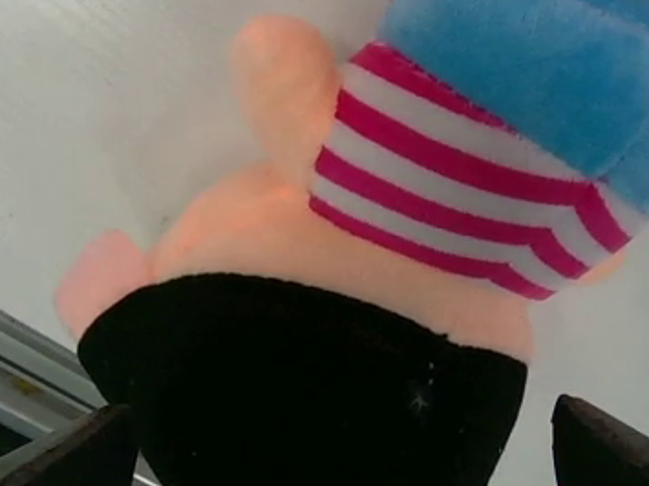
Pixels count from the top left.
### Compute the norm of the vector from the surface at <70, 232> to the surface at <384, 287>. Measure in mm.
Straight line: 128 millimetres.

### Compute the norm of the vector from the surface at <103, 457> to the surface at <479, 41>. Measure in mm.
Straight line: 106 millimetres.

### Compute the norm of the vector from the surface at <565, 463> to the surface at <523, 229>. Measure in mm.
Straight line: 50 millimetres.

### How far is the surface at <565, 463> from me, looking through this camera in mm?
It's about 131 millimetres away.

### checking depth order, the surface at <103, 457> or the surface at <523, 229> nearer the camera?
The surface at <103, 457> is closer.

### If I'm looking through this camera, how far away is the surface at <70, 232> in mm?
The camera is 244 millimetres from the surface at <70, 232>.

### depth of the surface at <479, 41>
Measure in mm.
144 millimetres or so.

